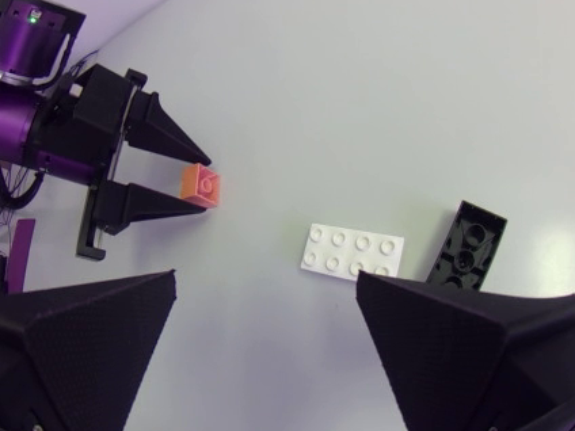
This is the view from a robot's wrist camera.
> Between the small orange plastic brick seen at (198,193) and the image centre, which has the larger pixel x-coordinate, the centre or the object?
the centre
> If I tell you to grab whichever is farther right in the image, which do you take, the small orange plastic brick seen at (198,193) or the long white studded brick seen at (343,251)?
the long white studded brick
